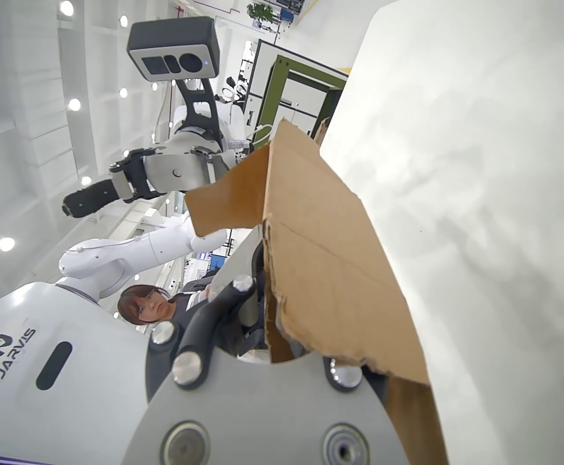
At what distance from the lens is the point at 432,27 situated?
268 millimetres

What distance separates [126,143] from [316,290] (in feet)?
22.268

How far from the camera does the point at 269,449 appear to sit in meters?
0.043

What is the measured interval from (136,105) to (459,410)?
7.098 m

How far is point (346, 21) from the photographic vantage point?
2088 mm

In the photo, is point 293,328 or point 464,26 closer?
point 293,328

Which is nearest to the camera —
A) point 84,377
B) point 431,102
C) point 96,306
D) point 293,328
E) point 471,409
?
point 293,328

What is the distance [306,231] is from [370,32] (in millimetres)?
591

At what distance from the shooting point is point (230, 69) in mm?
5610

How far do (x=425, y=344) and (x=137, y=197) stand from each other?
0.337m

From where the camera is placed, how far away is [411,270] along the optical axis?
25.0cm

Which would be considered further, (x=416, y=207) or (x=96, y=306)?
(x=96, y=306)

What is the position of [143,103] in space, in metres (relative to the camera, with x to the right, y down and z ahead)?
(-3.546, -3.265, 5.490)

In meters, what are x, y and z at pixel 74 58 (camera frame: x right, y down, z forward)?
(-3.657, -3.024, 3.430)

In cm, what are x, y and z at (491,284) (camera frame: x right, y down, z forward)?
(19.2, 5.4, 16.6)

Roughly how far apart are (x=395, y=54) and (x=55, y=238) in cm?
581.8

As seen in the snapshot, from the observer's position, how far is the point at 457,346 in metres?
0.181

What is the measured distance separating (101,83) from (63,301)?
586.6 centimetres

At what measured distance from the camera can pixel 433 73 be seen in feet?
0.854

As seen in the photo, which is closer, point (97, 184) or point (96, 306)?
point (97, 184)

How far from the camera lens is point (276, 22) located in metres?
4.474

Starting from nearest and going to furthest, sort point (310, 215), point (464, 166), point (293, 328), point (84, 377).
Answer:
point (293, 328) < point (310, 215) < point (464, 166) < point (84, 377)

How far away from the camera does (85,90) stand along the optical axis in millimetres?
3809
